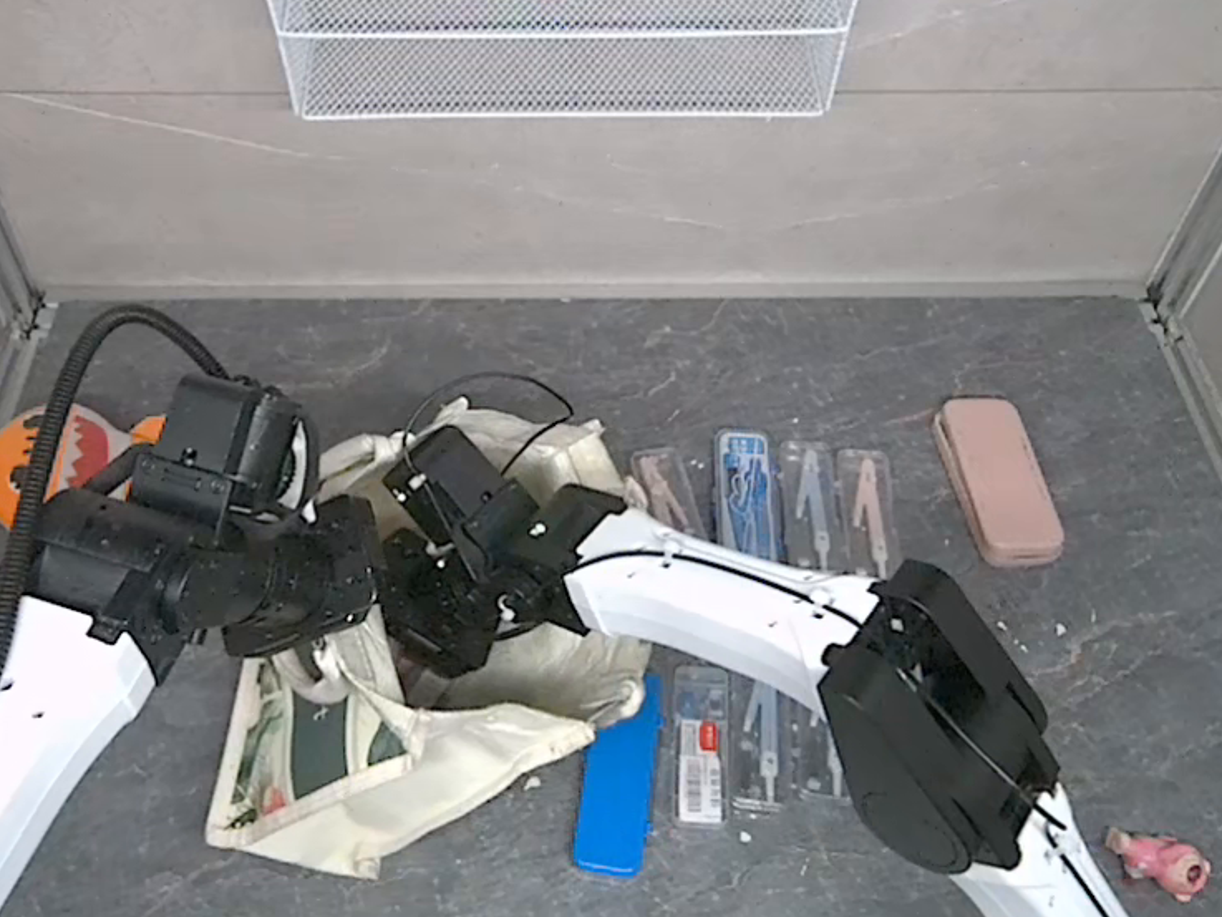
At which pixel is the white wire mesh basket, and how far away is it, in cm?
(357, 35), 100.8 cm
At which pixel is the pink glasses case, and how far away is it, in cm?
(1013, 513), 104.4 cm
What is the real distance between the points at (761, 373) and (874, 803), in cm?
62.8
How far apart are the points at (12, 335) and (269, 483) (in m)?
0.791
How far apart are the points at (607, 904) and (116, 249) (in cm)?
79.2
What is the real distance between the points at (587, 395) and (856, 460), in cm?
25.5
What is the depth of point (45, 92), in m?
1.083
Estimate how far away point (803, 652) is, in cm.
58.6
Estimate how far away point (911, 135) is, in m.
1.115
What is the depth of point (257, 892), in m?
0.856
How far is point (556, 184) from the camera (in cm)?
116.8
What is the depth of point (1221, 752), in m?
0.927
